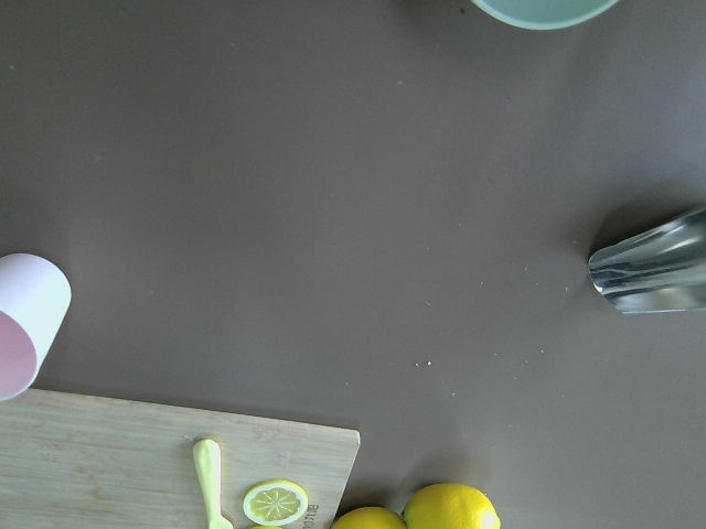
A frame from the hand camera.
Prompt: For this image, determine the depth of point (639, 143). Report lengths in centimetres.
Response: The depth of point (639, 143) is 37.7 centimetres.

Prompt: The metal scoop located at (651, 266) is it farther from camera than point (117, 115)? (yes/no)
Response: yes

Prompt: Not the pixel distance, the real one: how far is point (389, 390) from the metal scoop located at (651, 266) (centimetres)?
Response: A string stretched from point (389, 390) to the metal scoop located at (651, 266) would measure 23.6 centimetres.

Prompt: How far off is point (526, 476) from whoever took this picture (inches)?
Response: Point (526, 476) lies at roughly 20.6 inches from the camera.

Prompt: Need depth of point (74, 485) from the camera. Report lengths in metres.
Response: The depth of point (74, 485) is 0.440 metres.

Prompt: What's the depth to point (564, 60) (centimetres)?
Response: Measured from the camera, point (564, 60) is 34.5 centimetres away.

